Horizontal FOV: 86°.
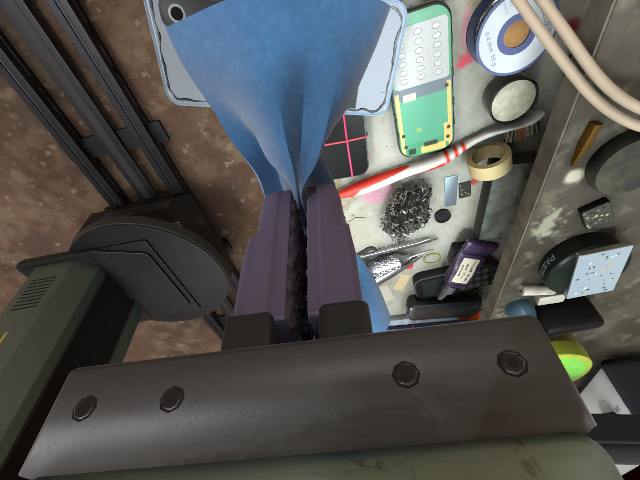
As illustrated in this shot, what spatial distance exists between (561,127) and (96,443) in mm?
252

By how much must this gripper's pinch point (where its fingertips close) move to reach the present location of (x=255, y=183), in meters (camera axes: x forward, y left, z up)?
(0.927, 0.195, 0.169)

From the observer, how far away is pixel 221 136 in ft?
3.11

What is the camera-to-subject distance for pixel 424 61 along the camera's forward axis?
0.781ft

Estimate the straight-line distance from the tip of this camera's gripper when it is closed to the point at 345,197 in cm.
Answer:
19.2

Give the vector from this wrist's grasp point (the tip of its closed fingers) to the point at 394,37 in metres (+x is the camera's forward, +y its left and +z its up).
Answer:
(0.093, -0.053, 0.127)

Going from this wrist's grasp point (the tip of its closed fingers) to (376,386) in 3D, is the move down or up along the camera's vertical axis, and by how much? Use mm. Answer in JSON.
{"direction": "down", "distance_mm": 30}

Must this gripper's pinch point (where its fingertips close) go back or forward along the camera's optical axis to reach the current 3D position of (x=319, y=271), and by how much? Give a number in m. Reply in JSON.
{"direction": "back", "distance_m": 0.043}

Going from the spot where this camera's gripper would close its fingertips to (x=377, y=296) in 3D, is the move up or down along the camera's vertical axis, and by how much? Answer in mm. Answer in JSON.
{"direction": "down", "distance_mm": 32}

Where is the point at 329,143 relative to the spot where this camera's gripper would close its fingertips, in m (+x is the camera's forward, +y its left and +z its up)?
(0.145, -0.012, 0.073)

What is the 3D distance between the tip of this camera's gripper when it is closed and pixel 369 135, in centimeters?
18.1

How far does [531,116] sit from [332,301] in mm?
271

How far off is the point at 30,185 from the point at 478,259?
1.26m

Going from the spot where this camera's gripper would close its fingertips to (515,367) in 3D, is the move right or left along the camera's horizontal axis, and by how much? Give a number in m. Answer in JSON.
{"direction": "right", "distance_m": 0.036}

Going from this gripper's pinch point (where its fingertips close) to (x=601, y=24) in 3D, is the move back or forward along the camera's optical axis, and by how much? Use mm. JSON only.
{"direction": "forward", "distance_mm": 33}

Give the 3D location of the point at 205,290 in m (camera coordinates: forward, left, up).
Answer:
(1.036, 0.345, -0.152)

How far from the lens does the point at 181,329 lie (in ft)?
5.33

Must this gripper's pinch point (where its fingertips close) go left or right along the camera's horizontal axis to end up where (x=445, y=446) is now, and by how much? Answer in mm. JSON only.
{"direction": "right", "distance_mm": 23}

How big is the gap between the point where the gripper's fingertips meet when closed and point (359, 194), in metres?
0.19

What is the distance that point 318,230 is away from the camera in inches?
3.93
